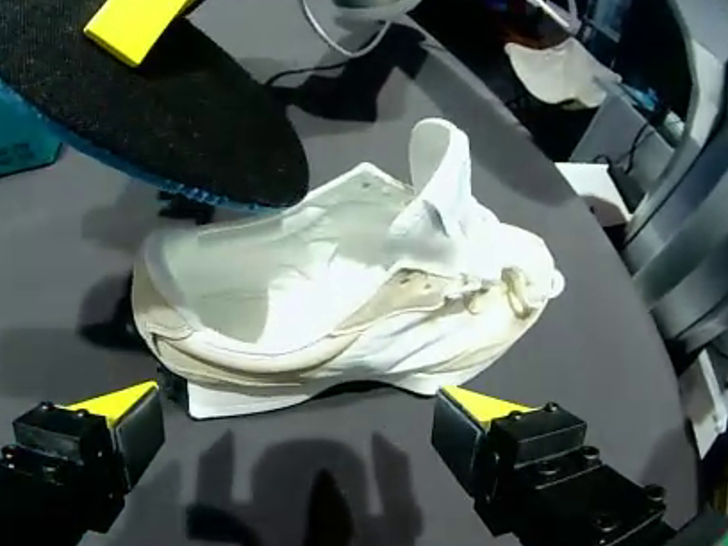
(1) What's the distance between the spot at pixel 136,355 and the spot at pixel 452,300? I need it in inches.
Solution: approx 8.0 in
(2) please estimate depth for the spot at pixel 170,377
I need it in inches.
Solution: The spot at pixel 170,377 sits about 8.5 in away.
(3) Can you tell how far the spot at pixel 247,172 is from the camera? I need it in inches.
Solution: I'd say 4.4 in.
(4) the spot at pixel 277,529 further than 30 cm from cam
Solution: no
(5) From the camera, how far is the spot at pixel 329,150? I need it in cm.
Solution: 36.7 cm, roughly.
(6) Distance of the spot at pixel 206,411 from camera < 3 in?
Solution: no
